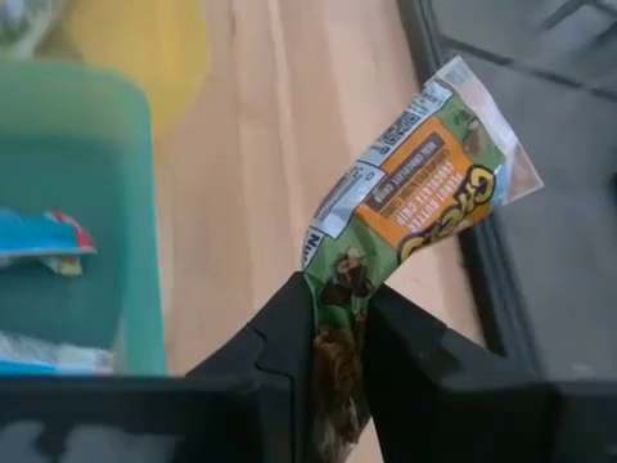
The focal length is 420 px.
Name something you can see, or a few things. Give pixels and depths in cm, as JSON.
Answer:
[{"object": "counter", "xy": [264, 193], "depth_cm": 28.6}, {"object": "green-and-orange granola bar", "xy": [410, 193], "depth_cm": 9.6}]

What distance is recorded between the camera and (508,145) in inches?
4.04

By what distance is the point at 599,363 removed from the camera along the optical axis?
190.5 centimetres

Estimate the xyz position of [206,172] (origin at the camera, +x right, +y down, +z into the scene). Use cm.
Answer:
(-6.8, -3.9, 26.9)

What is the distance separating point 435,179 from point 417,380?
49mm

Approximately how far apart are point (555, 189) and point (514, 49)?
92.1cm

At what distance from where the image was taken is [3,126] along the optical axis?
0.197 m

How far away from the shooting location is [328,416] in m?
0.094

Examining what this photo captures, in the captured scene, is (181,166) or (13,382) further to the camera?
(181,166)

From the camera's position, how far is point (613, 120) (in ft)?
9.337

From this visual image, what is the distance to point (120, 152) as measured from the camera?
234 mm

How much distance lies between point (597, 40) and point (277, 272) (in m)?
3.874

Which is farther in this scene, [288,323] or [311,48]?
[311,48]

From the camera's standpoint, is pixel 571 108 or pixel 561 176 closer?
pixel 561 176

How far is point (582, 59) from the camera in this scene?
9.614 feet

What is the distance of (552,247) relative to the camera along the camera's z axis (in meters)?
2.026

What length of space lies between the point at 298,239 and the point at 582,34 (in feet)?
12.243

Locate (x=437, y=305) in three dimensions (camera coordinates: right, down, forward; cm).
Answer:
(10.1, 5.8, 33.1)
